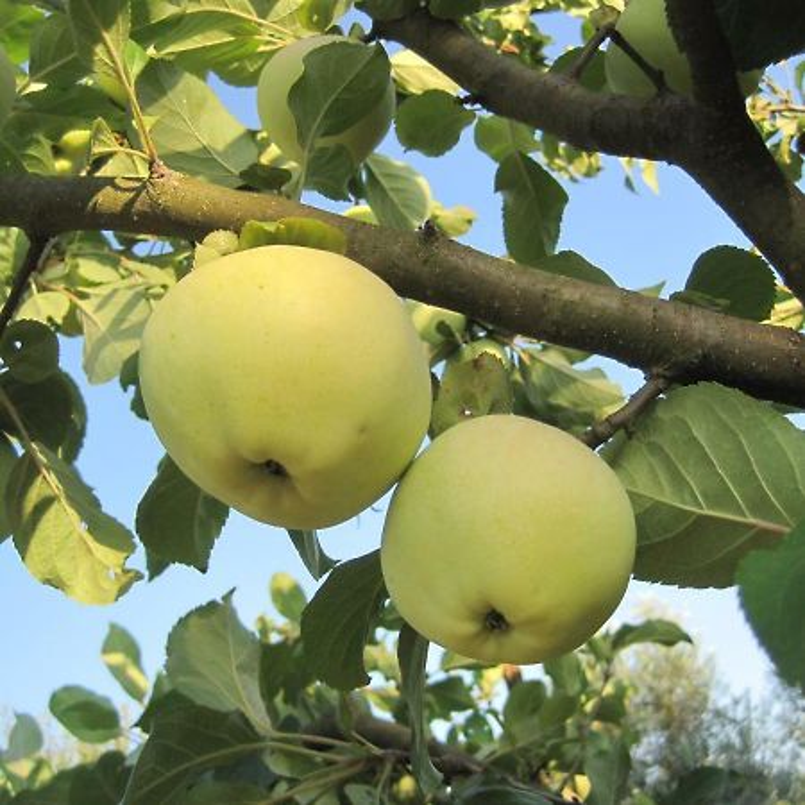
Input: I'm wondering whether the small green fruit at [287, 120] is less wide than 3 centimeters.
1: Yes
2: No
Output: 2
Input: How wide do my fingers need to spread to hold the yellow apple at [287, 385]?
1: 7.6 centimeters
2: 3.5 centimeters
3: 1.6 centimeters
Output: 1
Input: How wide is the twig at [625, 412], for grasping purposes?
Output: 0.5 centimeters
Input: How far do you reckon the small green fruit at [287, 120] is from the twig at [625, 412]?
1: 24.6 centimeters
2: 52.8 centimeters
3: 11.5 centimeters
Output: 1
Input: Could you estimate how far the small green fruit at [287, 120] is from the camera?
1: 24.9 centimeters
2: 71.8 centimeters
3: 42.3 centimeters
4: 121.9 centimeters
Output: 2
Input: Find the real distance, not the image one, between the yellow apple at [287, 385] and the green leaf at [415, 705].
1: 16.5 centimeters
2: 8.0 centimeters
Output: 1
